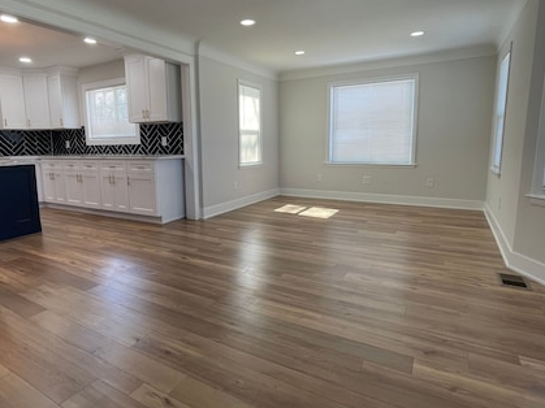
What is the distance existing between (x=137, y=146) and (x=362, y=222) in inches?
151

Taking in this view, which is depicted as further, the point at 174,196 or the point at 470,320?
the point at 174,196

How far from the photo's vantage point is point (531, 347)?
2.09 meters

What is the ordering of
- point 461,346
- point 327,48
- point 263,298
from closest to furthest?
point 461,346 → point 263,298 → point 327,48

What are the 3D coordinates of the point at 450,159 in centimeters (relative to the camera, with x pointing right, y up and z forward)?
(276, 73, 577)

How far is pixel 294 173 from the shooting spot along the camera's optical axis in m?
6.96

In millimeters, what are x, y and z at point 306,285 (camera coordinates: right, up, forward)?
(241, -632, 2765)

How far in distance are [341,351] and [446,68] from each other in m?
5.17

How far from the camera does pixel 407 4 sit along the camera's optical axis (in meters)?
3.50

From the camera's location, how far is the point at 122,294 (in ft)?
8.14

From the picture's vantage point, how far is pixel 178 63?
4.40 meters

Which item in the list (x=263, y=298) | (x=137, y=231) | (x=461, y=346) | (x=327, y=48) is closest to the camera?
(x=461, y=346)

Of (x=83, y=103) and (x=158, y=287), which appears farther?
(x=83, y=103)

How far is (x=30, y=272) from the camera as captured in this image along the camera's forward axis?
281cm

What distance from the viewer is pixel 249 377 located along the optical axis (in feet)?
5.52

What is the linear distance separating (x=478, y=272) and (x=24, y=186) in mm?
4899

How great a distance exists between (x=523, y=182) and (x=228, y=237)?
2.84 metres

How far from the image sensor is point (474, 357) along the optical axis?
6.42ft

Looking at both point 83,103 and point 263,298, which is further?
point 83,103

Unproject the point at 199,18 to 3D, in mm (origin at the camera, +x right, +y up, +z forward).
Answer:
(-818, 2041, 3579)

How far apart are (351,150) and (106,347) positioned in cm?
545

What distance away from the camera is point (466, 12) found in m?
3.84

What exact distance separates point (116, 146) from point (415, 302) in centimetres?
532
